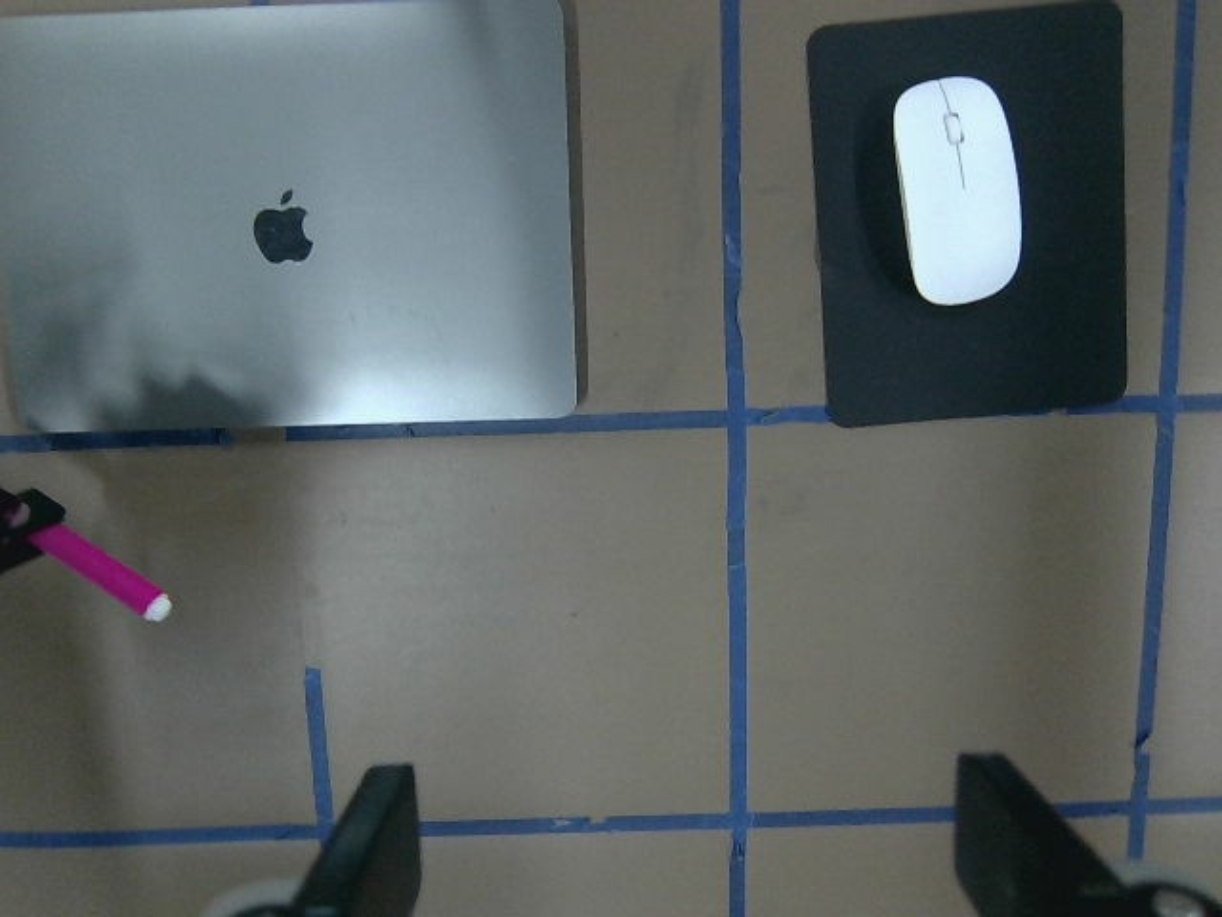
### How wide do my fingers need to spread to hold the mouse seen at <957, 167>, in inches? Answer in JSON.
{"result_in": 2.3}

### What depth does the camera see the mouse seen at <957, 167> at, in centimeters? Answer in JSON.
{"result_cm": 44.7}

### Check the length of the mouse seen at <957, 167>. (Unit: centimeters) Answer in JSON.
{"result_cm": 11.4}

